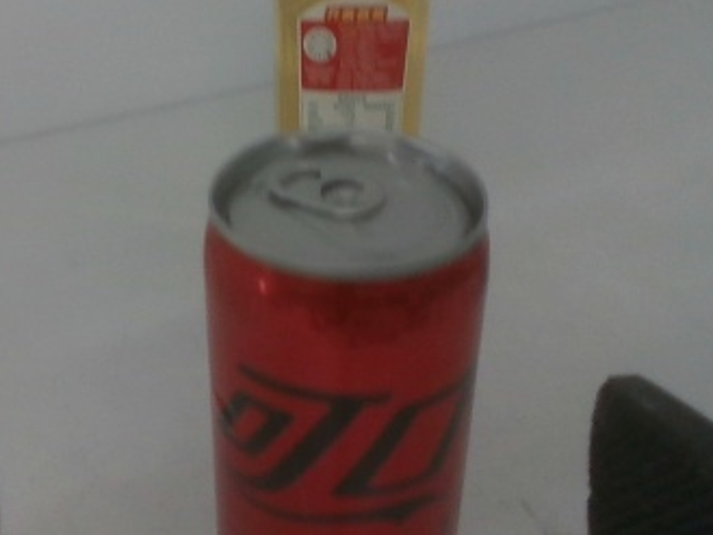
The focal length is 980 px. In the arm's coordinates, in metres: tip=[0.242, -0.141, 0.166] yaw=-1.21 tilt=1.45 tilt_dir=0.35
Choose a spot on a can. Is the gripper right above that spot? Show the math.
Can: at (343, 401)
Spot straight below the gripper: below the image
Error right in the image ≈ 0.011 m
Error up in the image ≈ 0.044 m
Image right, in the arm's axes = (cos(yaw), sin(yaw)) = (cos(-1.21), sin(-1.21)) = (0.353, -0.936)
Image up, in the arm's axes = (-sin(yaw), cos(yaw)) = (0.936, 0.353)
Move = error right × image right + error up × image up = 0.011 × (0.353, -0.936) + 0.044 × (0.936, 0.353) = (0.045, 0.005) m
Target = tip + move = (0.242, -0.141) + (0.045, 0.005) = (0.287, -0.136) m
Distance to move = √(0.045² + 0.005²) = 0.045 m
Lined up (within 0.02 m)? 0.045 ≥ 0.02, so no
